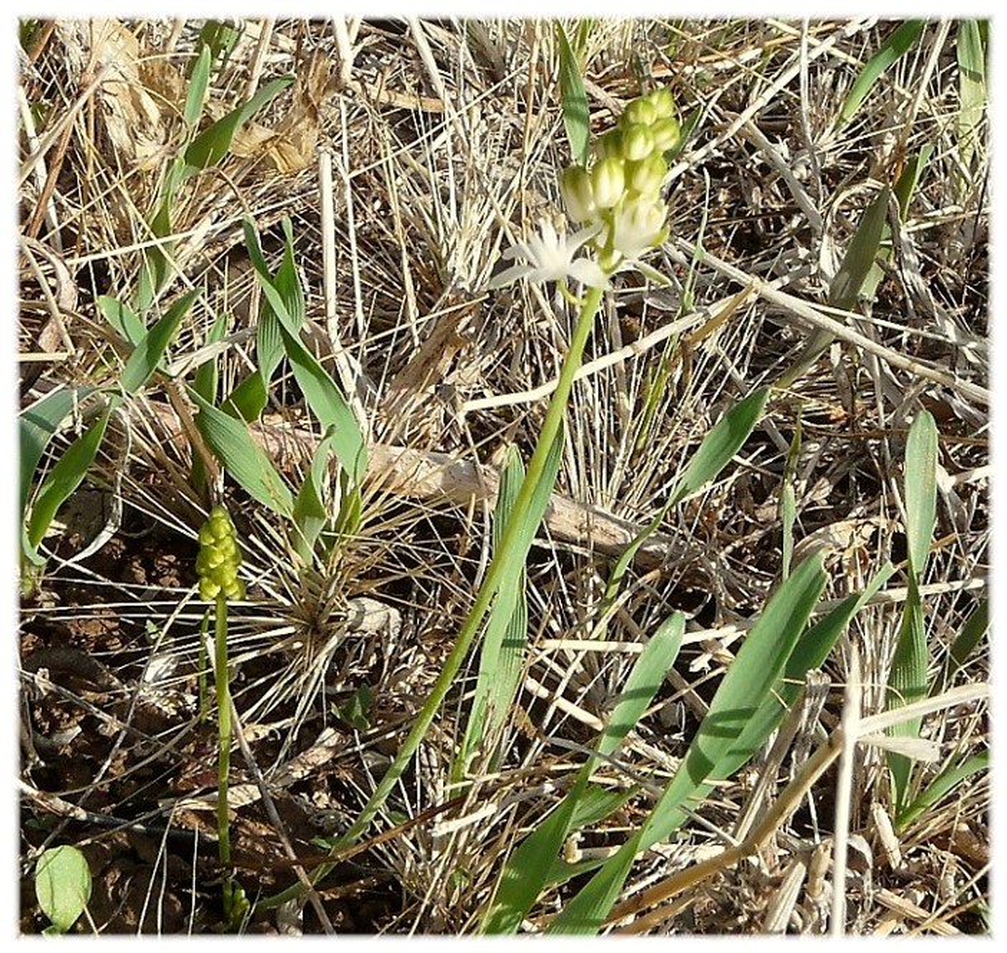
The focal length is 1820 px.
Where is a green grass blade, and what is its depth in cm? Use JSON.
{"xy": [911, 612], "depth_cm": 44.7}
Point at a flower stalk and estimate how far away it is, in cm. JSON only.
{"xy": [220, 593], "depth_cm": 40.6}
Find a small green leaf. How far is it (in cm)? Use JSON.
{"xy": [695, 477], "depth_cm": 47.2}
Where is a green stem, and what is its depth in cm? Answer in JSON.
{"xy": [485, 594], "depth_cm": 37.8}
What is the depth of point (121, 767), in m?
0.47
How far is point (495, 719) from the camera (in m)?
0.44
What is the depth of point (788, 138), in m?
0.62
